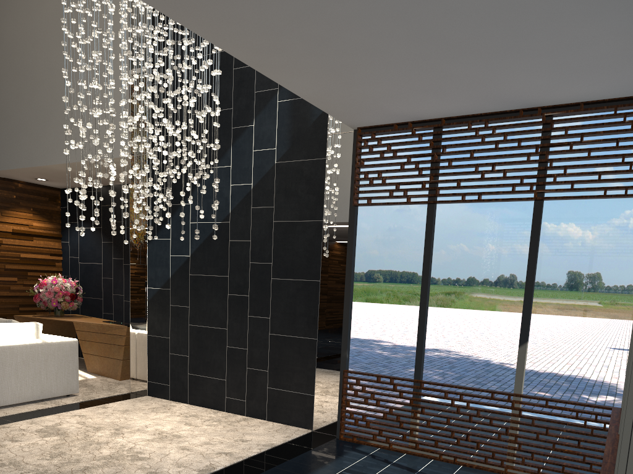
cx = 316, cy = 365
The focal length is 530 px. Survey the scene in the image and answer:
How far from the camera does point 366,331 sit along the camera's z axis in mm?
4871

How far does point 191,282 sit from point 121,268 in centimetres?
299

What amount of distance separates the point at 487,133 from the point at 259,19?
2.14m

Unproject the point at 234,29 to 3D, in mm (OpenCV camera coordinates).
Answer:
(-446, -1830, 2903)

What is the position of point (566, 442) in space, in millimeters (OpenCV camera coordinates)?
(1929, 598, 4113)

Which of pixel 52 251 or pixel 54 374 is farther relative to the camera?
pixel 52 251

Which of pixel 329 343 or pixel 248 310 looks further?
pixel 248 310

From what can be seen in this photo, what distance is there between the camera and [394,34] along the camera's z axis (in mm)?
2876

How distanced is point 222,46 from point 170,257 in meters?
3.15

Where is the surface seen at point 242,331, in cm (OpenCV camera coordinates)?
(-78, -35, 560)

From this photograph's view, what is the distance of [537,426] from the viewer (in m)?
4.11

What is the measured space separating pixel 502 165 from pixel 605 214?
83 centimetres

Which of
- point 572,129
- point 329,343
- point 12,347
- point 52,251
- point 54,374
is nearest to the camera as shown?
point 572,129

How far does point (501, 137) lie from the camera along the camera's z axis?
13.5 ft

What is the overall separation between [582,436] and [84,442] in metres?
4.04

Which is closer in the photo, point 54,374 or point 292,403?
point 292,403

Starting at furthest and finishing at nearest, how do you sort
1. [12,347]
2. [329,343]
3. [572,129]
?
[12,347]
[329,343]
[572,129]

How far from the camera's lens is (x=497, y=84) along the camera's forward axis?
350 cm

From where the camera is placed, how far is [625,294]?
3.81 metres

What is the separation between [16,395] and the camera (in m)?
5.61

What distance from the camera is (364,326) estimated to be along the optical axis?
4.88 m

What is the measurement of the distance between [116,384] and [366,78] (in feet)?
16.6

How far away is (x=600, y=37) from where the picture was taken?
9.15ft
